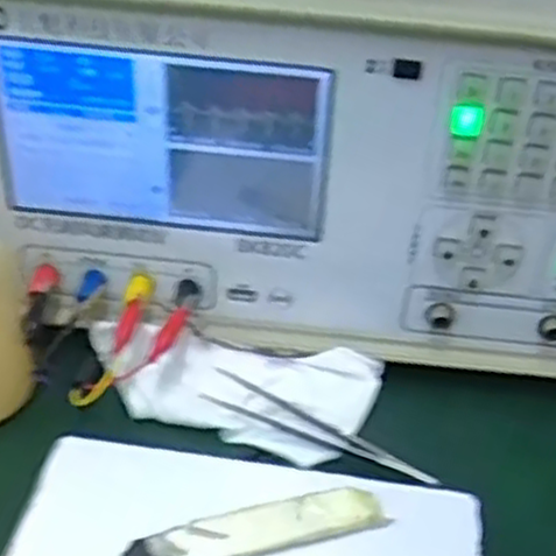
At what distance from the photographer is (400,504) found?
1.253ft

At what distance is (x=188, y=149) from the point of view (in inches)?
16.59

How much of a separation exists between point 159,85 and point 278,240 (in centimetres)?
9.6

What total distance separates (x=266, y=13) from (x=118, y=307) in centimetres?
18.1

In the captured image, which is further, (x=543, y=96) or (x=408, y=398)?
(x=408, y=398)

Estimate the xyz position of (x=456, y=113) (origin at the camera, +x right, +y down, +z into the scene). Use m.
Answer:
(0.080, -0.074, 0.388)

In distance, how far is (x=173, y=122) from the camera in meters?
0.41

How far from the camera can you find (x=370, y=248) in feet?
1.72

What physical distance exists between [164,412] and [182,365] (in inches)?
1.05

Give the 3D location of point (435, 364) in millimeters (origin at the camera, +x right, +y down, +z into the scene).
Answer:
(84, 46, 460)

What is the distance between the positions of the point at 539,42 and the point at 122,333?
0.779 ft

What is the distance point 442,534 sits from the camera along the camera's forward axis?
0.37 metres

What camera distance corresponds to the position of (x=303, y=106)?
401 millimetres

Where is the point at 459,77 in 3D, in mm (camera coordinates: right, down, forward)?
(81, -89, 383)

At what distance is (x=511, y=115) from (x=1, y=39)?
0.23 m

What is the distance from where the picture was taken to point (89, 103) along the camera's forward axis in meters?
0.41

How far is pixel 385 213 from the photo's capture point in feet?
1.65

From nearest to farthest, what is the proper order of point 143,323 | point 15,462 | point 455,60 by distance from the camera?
point 455,60
point 15,462
point 143,323

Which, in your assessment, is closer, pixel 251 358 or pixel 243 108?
pixel 243 108

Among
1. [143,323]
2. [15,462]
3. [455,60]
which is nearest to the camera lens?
[455,60]

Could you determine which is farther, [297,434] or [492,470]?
[492,470]

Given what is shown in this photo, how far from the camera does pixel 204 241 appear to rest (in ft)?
1.47

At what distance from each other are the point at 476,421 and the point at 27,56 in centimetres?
29.0
